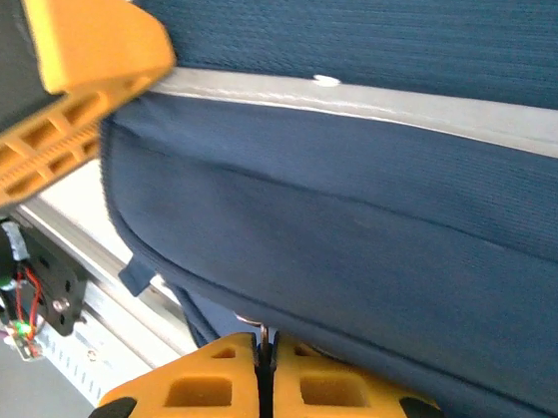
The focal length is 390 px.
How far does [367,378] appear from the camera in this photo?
7.0 cm

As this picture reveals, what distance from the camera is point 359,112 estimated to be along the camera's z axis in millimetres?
91

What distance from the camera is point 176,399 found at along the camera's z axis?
0.067 m

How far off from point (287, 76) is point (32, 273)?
1.106 feet

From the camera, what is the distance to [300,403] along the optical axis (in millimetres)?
62

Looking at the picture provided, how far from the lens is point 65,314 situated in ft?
1.068

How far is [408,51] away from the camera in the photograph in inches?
3.45

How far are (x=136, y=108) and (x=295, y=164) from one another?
0.049 metres

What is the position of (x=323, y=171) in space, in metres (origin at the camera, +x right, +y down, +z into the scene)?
(0.010, -0.009, 0.092)

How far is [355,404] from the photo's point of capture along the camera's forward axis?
69 millimetres

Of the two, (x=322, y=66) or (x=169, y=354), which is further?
(x=169, y=354)

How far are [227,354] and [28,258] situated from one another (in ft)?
1.098

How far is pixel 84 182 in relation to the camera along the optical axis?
297 mm

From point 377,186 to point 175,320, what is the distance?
225 mm

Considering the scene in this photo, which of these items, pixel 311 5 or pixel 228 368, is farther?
pixel 311 5

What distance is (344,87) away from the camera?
92 millimetres

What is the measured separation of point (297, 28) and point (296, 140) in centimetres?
2.7

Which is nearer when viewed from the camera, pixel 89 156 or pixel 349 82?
pixel 349 82

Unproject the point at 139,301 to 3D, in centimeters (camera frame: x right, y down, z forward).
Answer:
(-10.4, 6.9, 28.8)

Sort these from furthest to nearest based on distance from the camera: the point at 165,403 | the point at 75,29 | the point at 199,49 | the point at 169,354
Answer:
the point at 169,354, the point at 199,49, the point at 75,29, the point at 165,403

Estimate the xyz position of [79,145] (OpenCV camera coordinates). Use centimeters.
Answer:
(-5.5, -1.8, 10.6)

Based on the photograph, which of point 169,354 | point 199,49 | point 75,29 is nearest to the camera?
point 75,29

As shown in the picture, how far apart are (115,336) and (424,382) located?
0.977 ft
